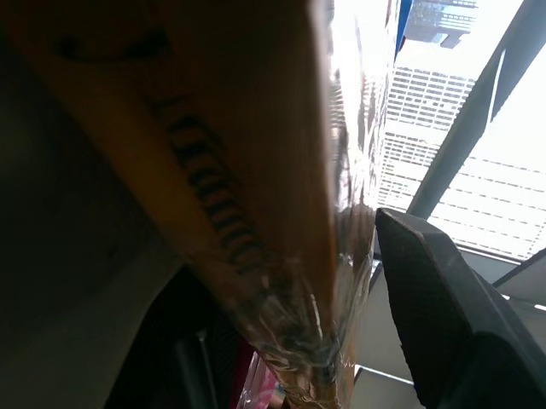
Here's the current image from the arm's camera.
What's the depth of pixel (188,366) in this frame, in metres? The depth is 0.066 metres.
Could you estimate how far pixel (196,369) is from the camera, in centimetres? That's 6.7 centimetres.
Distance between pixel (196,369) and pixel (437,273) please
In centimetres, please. I'd say 5.2 centimetres.
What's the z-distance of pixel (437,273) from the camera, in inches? It's 2.6 inches away.
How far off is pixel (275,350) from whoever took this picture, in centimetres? I'd estimate 7.3 centimetres.
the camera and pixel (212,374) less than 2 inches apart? No.
